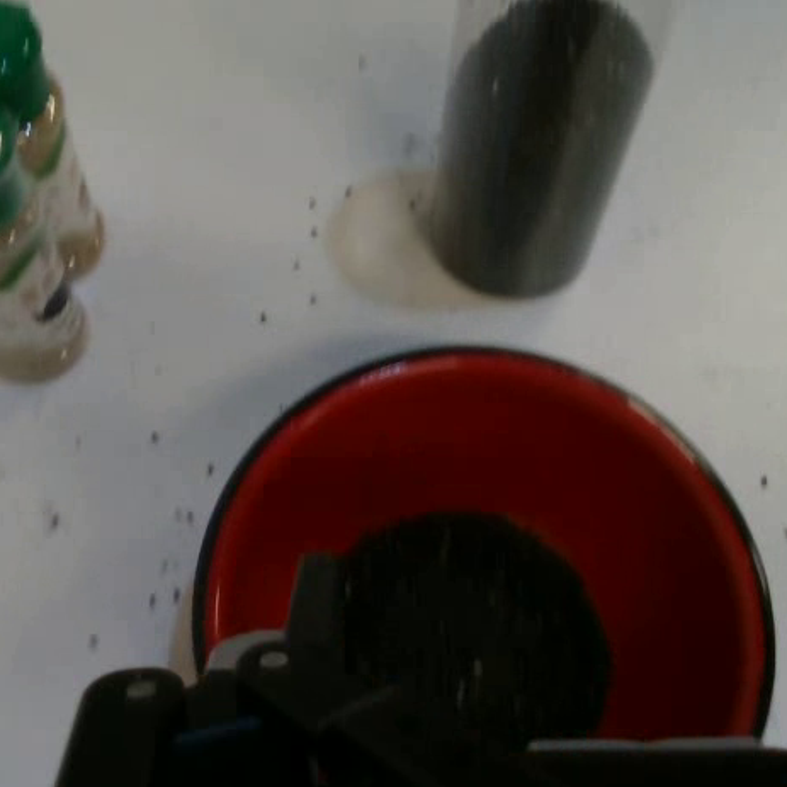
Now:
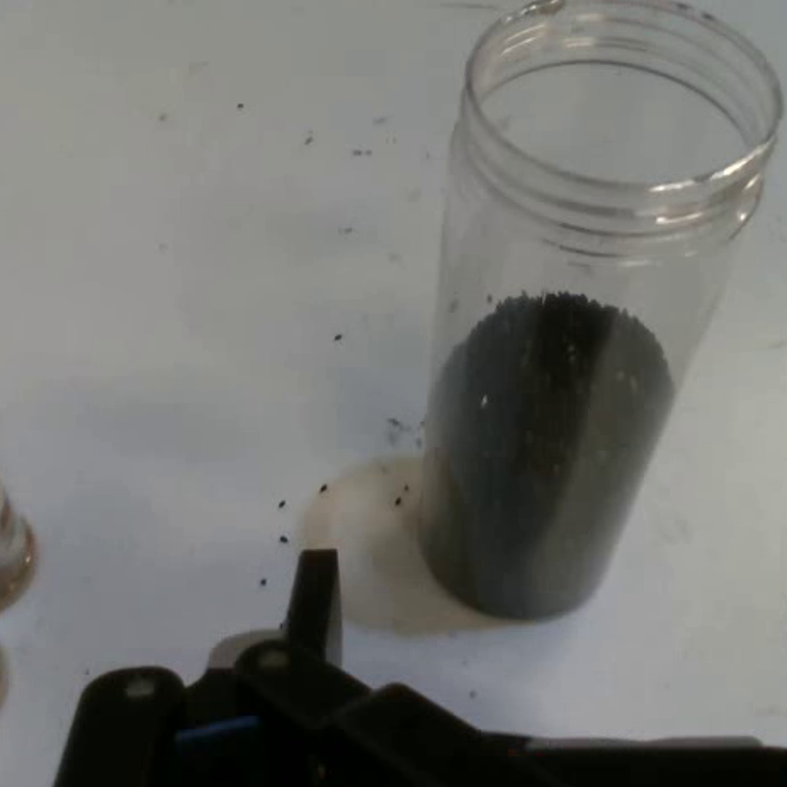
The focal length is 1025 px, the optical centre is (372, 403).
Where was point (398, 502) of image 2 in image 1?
[412, 205]
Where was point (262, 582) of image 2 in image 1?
[296, 266]
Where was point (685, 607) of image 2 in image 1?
[650, 295]
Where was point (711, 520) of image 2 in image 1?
[679, 228]
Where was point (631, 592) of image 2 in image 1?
[606, 282]
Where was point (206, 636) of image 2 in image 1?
[250, 304]
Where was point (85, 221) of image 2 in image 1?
out of view
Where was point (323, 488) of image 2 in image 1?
[348, 192]
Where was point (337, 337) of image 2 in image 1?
[361, 62]
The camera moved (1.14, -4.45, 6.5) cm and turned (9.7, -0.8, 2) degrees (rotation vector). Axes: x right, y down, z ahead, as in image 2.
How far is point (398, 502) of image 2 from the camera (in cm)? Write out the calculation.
Match in image 1: (412, 205)
Lens distortion: small
With the camera's turn undone = (412, 205) rotated by (-9.7, 0.8, -2) degrees = (422, 379)
Shift in y = 379 - 502 = -123 px
Pixels from centre = 379 - 403 = -24 px
Depth = (focal length × move down - pixels from centre × move ahead) / shift = (1025 × (-4.45) - (-24) × 6.5) / (-123) = (-4561.25 - (-156)) / (-123) = -4405.25 / (-123) = 35.8 cm
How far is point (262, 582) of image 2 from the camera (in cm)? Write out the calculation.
Match in image 1: (296, 266)
Lens distortion: small
With the camera's turn undone = (296, 266) rotated by (-9.7, 0.8, -2) degrees = (309, 443)
Shift in y = 443 - 582 = -139 px
Pixels from centre = 443 - 403 = 40 px
Depth = (focal length × move down - pixels from centre × move ahead) / shift = (1025 × (-4.45) - 40 × 6.5) / (-139) = (-4561.25 - 260) / (-139) = -4821.25 / (-139) = 34.7 cm
